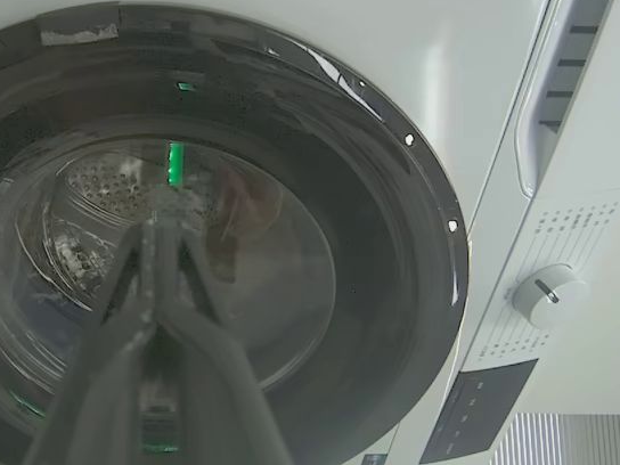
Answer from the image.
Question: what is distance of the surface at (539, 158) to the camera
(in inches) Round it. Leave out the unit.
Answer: 19

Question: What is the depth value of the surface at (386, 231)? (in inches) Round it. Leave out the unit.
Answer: 17

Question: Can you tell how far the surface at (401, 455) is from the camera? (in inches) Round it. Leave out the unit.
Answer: 27

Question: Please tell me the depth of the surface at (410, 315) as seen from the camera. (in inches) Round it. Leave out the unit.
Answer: 19

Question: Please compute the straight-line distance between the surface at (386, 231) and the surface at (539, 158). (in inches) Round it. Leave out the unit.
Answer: 5

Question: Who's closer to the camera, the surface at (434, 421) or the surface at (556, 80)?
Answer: surface at (556, 80)

